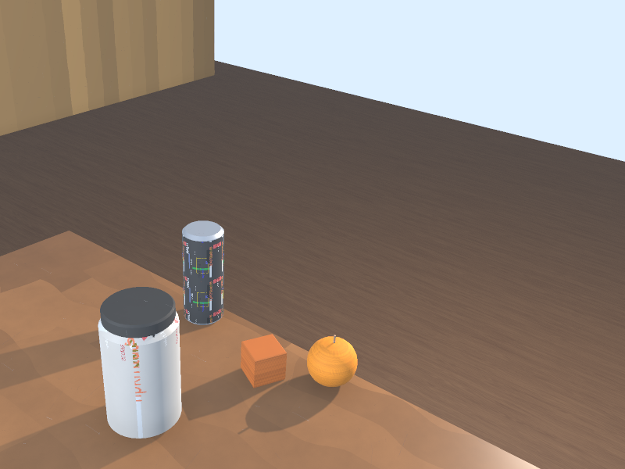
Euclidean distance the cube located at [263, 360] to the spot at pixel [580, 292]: 8 ft
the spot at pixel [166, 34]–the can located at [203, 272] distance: 16 ft
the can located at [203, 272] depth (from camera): 3 ft
